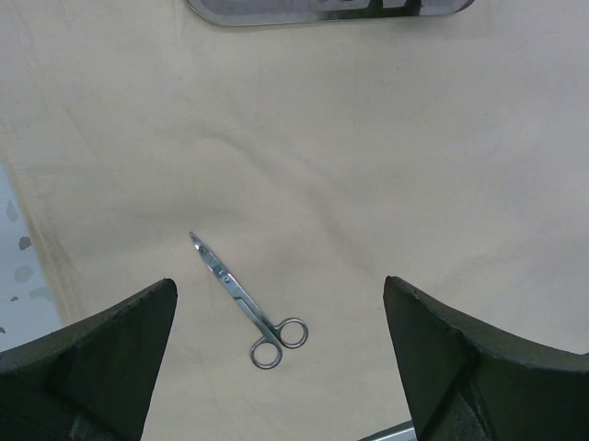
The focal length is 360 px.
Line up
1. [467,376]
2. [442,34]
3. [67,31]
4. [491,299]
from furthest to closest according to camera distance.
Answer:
[491,299], [442,34], [67,31], [467,376]

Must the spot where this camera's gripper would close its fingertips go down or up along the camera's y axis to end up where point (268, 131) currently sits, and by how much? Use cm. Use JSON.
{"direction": "up", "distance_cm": 9.7}

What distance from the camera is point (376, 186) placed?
30.8 cm

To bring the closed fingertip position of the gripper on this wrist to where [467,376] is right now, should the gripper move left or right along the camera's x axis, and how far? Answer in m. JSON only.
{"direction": "right", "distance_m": 0.045}

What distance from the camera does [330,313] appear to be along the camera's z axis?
31.6 centimetres

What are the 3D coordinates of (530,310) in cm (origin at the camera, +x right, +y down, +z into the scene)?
(23.6, 9.0, 36.4)

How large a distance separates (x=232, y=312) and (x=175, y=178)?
117 mm

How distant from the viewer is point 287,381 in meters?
0.316

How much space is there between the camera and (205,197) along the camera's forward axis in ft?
0.915

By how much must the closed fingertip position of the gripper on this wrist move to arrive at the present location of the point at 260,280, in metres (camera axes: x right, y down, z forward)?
(-0.025, 0.023, 0.150)

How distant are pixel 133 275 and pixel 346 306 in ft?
0.583

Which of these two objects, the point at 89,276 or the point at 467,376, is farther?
the point at 89,276

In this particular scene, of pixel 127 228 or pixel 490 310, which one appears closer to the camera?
pixel 127 228

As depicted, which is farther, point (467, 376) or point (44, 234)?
point (44, 234)

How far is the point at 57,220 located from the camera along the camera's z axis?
25.9 cm

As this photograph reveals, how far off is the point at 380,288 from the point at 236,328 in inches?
5.14

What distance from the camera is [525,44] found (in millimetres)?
321

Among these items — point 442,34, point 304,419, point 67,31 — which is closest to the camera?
point 67,31

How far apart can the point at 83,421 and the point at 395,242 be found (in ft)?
0.901

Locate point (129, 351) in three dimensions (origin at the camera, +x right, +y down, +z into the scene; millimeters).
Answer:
(-50, 38, 104)

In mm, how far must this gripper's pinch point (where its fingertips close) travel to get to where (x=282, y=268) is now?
153

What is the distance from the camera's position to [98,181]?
0.856 feet

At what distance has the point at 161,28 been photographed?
25.6 cm

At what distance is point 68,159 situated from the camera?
0.255 meters

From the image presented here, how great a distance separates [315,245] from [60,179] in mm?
198

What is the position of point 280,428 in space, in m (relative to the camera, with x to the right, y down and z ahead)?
(-0.018, 0.185, 0.321)

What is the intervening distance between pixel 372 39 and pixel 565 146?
0.221 meters
